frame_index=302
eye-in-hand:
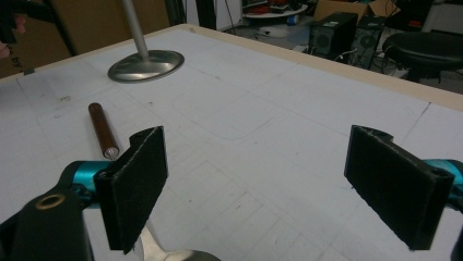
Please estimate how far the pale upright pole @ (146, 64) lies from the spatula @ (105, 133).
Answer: 20.8 centimeters.
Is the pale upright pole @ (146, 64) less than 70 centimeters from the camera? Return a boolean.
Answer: True
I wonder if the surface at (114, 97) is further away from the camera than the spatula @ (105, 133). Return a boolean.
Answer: True
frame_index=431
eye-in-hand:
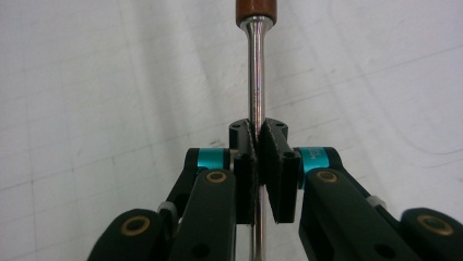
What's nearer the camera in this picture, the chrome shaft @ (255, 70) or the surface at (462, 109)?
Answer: The chrome shaft @ (255, 70).
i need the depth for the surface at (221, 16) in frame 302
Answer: 233.3 centimeters.
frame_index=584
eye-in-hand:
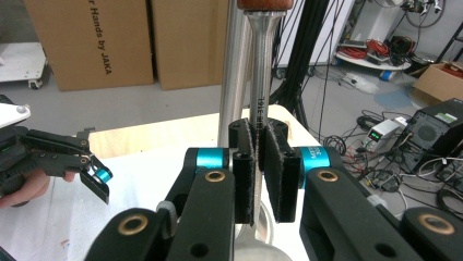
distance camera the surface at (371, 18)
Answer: 244.7 centimeters.
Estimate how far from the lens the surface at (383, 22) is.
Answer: 245.9 centimeters.
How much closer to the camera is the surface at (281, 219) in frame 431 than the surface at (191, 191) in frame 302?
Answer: 14.3 centimeters.
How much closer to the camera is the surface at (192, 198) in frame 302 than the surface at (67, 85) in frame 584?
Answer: 138.7 centimeters.
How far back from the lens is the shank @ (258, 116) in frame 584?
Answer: 10.5 centimeters.
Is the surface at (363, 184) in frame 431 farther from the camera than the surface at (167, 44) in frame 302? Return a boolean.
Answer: False
